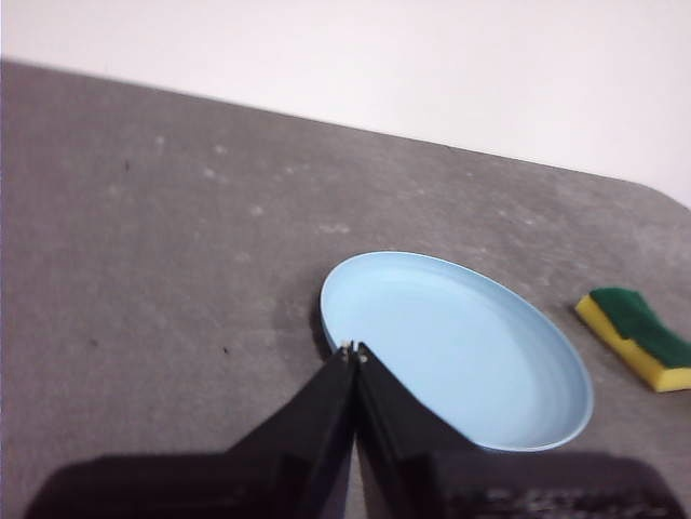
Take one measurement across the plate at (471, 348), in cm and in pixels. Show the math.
True size ≈ 19.6 cm
Edge pixels: (339, 264), (583, 426)
Size in the image = √((583 - 339)² + (426 - 264)²) = 293 px
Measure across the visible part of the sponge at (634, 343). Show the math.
True size ≈ 4.8 cm
Edge pixels: (622, 357), (658, 319)
Size in the image = √((658 - 622)² + (357 - 319)²) = 52 px
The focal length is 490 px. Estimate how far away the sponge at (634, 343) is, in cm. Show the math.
Depth = focal length × true size / size in the image = 490 × 4.8 / 52 = 45.2 cm
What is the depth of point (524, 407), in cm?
33.8
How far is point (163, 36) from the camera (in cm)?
65.4
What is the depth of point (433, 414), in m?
0.093
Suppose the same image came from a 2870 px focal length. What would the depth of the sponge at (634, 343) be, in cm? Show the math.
Depth = focal length × true size / size in the image = 2870 × 4.8 / 52 = 264.9 cm
